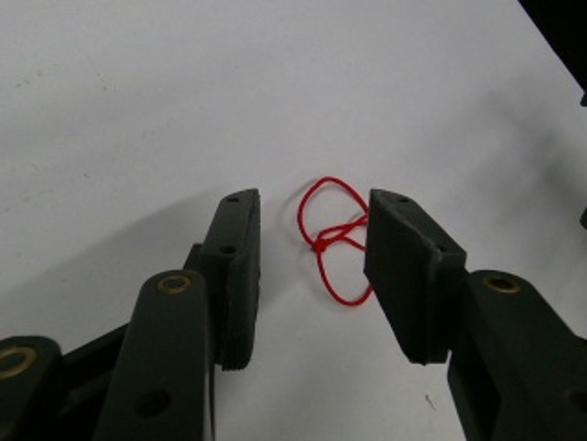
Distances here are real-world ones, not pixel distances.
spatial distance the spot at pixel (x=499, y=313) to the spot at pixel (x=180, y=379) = 0.049 m
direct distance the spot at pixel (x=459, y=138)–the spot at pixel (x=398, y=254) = 0.139 m
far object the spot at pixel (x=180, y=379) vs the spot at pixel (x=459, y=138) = the spot at pixel (x=459, y=138)
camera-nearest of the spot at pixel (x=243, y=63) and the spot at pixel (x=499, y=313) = the spot at pixel (x=499, y=313)
